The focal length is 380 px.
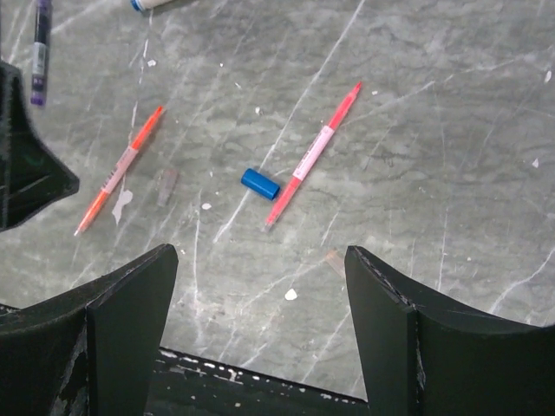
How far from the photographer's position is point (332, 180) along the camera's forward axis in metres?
0.314

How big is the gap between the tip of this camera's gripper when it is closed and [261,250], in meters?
0.176

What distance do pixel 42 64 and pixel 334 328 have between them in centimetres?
36.9

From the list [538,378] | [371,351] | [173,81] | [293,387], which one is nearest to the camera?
[538,378]

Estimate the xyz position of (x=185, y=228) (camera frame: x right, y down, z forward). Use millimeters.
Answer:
(-83, 18, 337)

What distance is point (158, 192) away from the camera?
13.38 inches

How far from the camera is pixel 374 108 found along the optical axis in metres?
0.308

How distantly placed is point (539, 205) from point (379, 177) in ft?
0.399

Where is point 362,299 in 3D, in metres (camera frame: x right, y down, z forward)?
(0.027, 0.029, 0.119)

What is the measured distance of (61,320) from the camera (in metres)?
0.075

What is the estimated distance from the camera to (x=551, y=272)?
0.284m

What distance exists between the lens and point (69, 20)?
1.177 ft

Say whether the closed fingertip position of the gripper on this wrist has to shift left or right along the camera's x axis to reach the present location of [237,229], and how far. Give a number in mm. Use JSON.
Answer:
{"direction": "left", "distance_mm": 29}

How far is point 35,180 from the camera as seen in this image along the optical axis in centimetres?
25.1

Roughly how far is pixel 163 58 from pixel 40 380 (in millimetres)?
330

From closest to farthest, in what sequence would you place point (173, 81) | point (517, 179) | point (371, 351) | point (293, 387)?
point (371, 351)
point (517, 179)
point (293, 387)
point (173, 81)

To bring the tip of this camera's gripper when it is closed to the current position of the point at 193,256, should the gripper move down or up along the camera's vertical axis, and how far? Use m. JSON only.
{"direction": "down", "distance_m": 0.025}

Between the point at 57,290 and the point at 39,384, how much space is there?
34.6 cm

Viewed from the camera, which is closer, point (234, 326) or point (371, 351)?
point (371, 351)

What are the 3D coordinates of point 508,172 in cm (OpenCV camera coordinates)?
(17.9, -2.8, 29.0)

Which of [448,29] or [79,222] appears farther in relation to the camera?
[79,222]

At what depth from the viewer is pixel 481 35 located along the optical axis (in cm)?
29.4

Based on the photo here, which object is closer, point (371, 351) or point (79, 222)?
point (371, 351)

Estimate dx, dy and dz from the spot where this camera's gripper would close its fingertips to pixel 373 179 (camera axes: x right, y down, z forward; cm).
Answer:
(8.5, -4.1, 15.9)

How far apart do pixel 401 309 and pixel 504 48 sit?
29.4cm

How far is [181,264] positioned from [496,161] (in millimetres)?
275

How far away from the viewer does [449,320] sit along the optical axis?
7.2 cm
